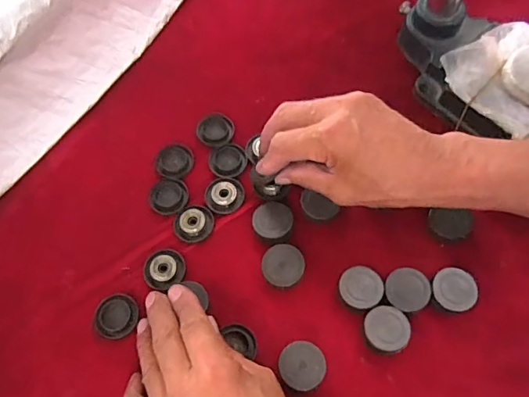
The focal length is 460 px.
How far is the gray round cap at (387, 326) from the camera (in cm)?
33.8
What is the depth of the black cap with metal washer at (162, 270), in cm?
36.8
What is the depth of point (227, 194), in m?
0.392
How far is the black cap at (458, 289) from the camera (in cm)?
34.6
